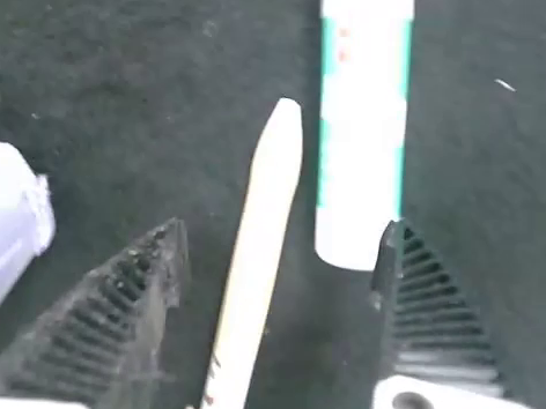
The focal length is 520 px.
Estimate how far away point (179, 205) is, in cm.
15.8
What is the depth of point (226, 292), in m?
0.158
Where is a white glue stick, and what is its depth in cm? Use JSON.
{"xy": [364, 83], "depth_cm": 14.9}
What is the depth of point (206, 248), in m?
0.160
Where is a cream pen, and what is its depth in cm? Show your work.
Pixel: (251, 280)
Endpoints: (228, 272), (275, 284)
Span in pixels = sqrt((275 - 228)^2 + (284 - 272)^2) = 49 px
Actual span ≈ 1.4 cm
Distance from the camera = focal length * actual span / span in pixels = 520 * 1.4 / 49 = 14.9 cm
